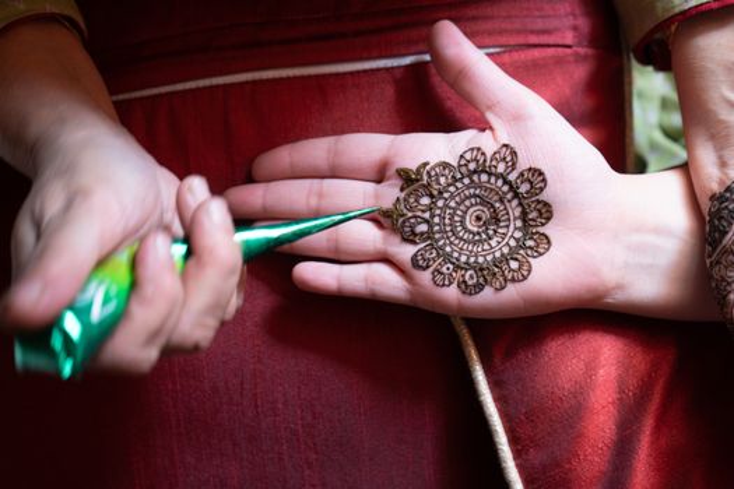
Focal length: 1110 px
From one end to the other, the green henna cone at (116, 288) is roughly six inches.
The green henna cone at (116, 288) measures one inch across.
